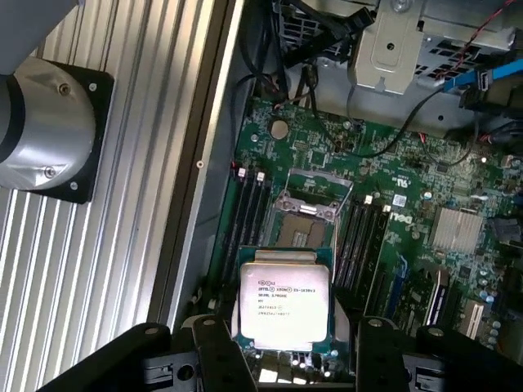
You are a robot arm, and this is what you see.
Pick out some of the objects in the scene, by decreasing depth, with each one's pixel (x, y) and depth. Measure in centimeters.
1. black RAM module: [357, 262]; 35.3 cm
2. green computer motherboard: [401, 181]; 34.8 cm
3. silver heatsink: [453, 230]; 33.6 cm
4. blue cable: [482, 79]; 22.4 cm

